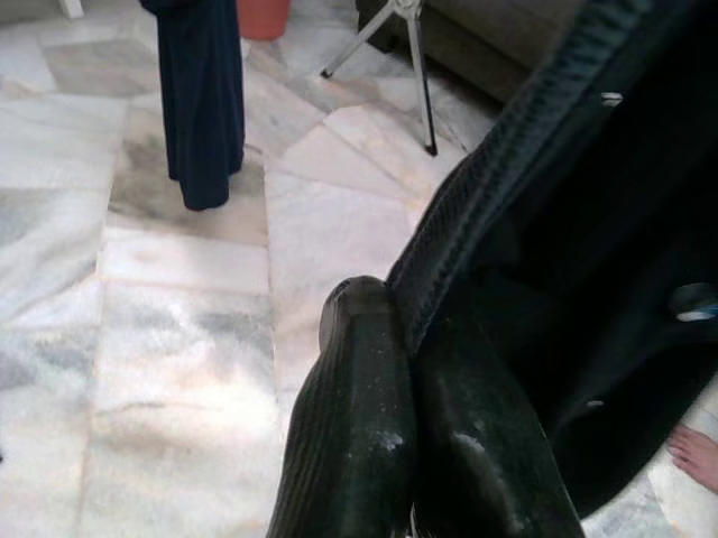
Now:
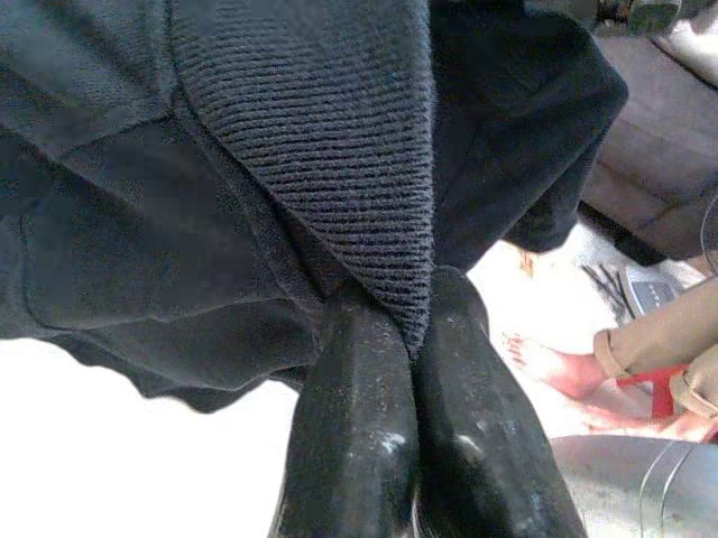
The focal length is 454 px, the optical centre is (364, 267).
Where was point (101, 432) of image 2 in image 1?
[236, 436]
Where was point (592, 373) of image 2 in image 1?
out of view
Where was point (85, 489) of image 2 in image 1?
[216, 485]
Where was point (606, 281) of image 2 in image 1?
out of view
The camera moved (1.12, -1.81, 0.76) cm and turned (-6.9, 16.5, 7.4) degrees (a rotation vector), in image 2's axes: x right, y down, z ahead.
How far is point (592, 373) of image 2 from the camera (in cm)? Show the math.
Match in image 1: out of view, so can't triangulate
Estimated depth: about 96.0 cm
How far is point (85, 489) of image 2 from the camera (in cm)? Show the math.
Match in image 1: (216, 485)
Lens distortion: small
With the camera's turn undone = (216, 485) rotated by (6.9, -16.5, -7.4) degrees = (96, 473)
Shift in y = 473 - 489 = -16 px
Pixels from centre = 473 - 267 = 206 px
Depth = (focal length * move down - pixels from centre * move ahead) / shift = (454 * (-1.81) - 206 * 0.76) / (-16) = (-821.74 - 156.56) / (-16) = -978.3 / (-16) = 61.1 cm
